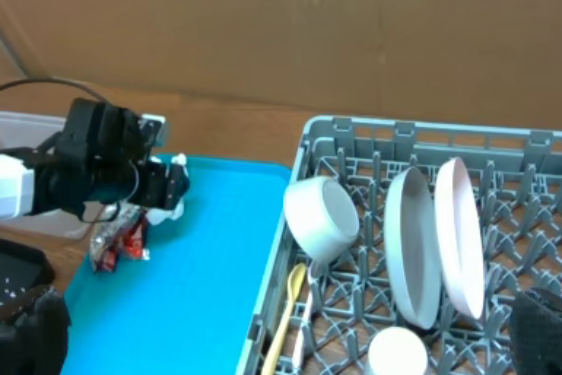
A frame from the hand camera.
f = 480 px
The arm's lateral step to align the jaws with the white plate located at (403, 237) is 0.122m right.
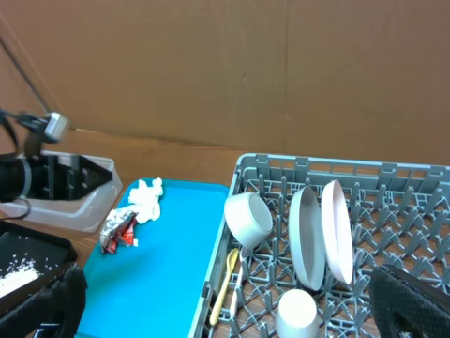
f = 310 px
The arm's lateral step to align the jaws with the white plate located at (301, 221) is 0.125m right.
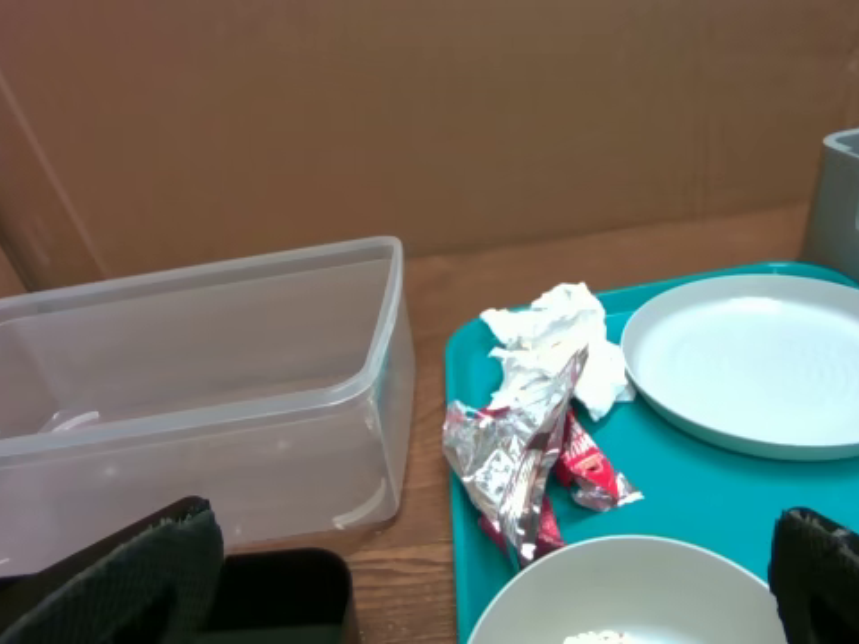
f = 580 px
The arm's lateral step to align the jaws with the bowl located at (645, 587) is 0.058m right.
